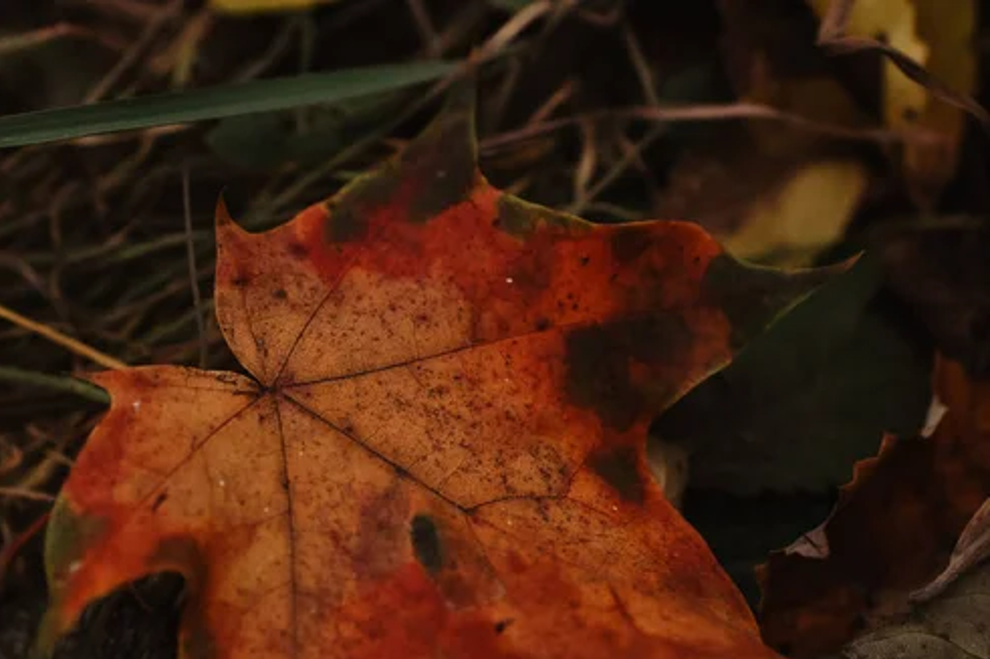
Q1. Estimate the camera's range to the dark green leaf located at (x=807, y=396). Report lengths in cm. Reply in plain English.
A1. From the viewpoint of this photo, the dark green leaf located at (x=807, y=396) is 23.4 cm away.

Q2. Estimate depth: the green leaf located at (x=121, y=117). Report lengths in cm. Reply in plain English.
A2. In camera coordinates, the green leaf located at (x=121, y=117) has a depth of 22.1 cm.

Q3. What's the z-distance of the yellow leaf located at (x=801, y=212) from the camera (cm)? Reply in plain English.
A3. From the viewpoint of this photo, the yellow leaf located at (x=801, y=212) is 24.1 cm away.

